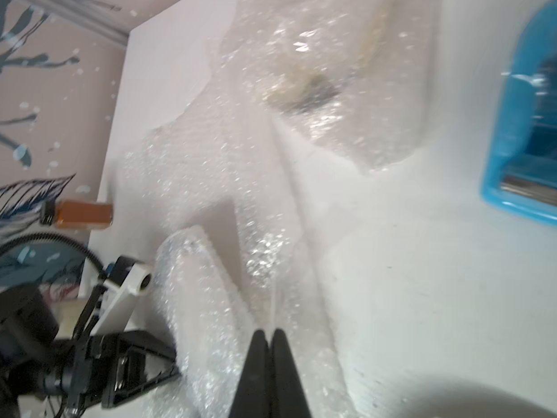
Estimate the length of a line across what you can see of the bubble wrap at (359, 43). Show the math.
Real size: about 17.1 cm
Opposite edges: (231, 28), (430, 52)
Size in pixels = sqrt((430 - 231)^2 + (52 - 28)^2) = 200 px
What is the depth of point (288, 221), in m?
0.28
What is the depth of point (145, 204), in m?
0.49
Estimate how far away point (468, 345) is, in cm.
17.4
